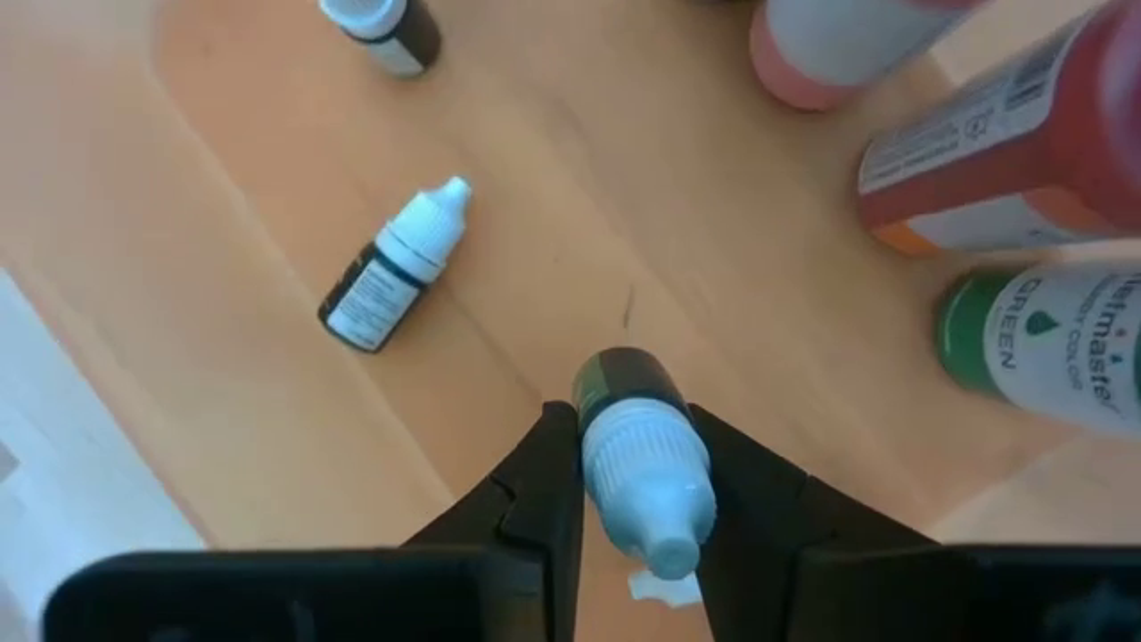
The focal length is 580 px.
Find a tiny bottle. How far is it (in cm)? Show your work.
Pixel: (398, 266)
Edges: (341, 337), (465, 180)
Span in pixels = √((465 - 341)² + (337 - 180)²) = 200 px
True span ≈ 4.9 cm
Distance = focal length × true span / span in pixels = 580 × 4.9 / 200 = 14.2 cm
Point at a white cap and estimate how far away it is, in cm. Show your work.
Pixel: (644, 448)
Edges: (636, 400), (664, 578)
Span in pixels = √((664 - 636)² + (578 - 400)²) = 180 px
True span ≈ 2.5 cm
Distance = focal length × true span / span in pixels = 580 × 2.5 / 180 = 8.1 cm
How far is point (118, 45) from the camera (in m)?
0.160
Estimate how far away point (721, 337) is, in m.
0.153
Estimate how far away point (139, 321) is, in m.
0.165
